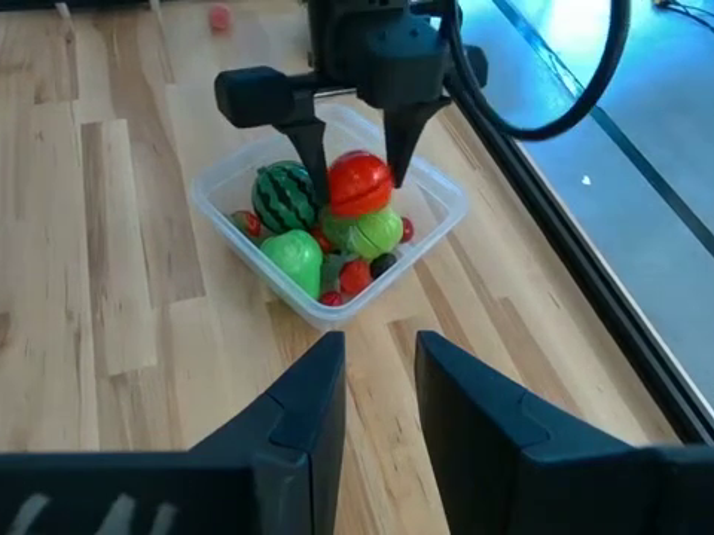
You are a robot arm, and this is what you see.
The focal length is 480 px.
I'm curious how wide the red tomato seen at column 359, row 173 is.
51 mm

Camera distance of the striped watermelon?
393 mm

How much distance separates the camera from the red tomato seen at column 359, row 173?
372 mm

